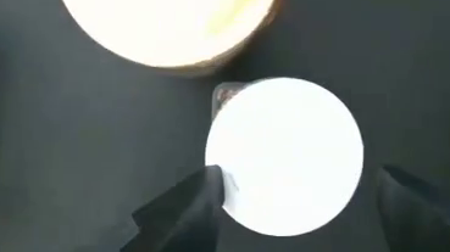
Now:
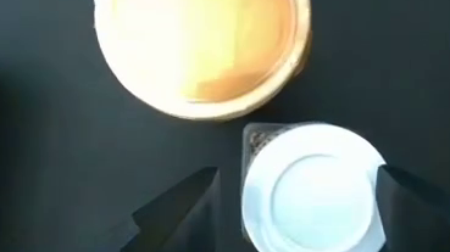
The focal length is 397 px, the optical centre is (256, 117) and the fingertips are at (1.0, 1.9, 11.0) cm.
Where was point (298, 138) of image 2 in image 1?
[267, 91]
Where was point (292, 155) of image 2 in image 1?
[259, 106]
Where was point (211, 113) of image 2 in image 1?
[180, 63]
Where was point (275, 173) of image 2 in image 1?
[244, 131]
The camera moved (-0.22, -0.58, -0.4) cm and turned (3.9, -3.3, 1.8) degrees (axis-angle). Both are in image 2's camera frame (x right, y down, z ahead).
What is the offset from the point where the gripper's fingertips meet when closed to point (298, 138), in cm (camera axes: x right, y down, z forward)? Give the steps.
In image 1: (267, 91)
Lens distortion: small
Corrected for the turn = (267, 91) rotated by (-3.9, 3.3, -1.8) degrees = (290, 117)
Parallax in y = 117 - 138 = -21 px
Pixels from centre = 117 - 117 = 0 px
Depth = (focal length × move down - pixels from centre × move ahead) / parallax = (397 × (-0.58) - 0 × (-0.4)) / (-21) = (-230.26 - 0) / (-21) = -230.26 / (-21) = 11.0 cm
Right of the camera = (x - centre x) × depth / focal length = (298 - 256) × 11.0 / 397 = 1.2 cm
Down from the camera = (y - centre y) × depth / focal length = (138 - 117) × 11.0 / 397 = 0.6 cm
From the fingertips = (right, down, depth) - fingertips = (1.2, 0.6, 11.0) - (1.0, 1.9, 11.0) = (0.2, -1.3, 0.0) cm
Between the fingers? maybe
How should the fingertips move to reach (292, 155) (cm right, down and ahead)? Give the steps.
In image 1: (259, 106)
Lens distortion: small
Corrected for the turn = (259, 106) rotated by (-3.9, 3.3, -1.8) degrees = (282, 133)
Parallax in y = 133 - 155 = -22 px
Pixels from centre = 133 - 117 = 16 px
Depth = (focal length × move down - pixels from centre × move ahead) / parallax = (397 × (-0.58) - 16 × (-0.4)) / (-22) = (-230.26 - (-6.4)) / (-22) = -223.86 / (-22) = 10.2 cm
Right of the camera = (x - centre x) × depth / focal length = (292 - 256) × 10.2 / 397 = 0.9 cm
Down from the camera = (y - centre y) × depth / focal length = (155 - 117) × 10.2 / 397 = 1.0 cm
From the fingertips = (right, down, depth) - fingertips = (0.9, 1.0, 10.2) - (1.0, 1.9, 11.0) = (-0.1, -0.9, -0.8) cm
Between the fingers? maybe
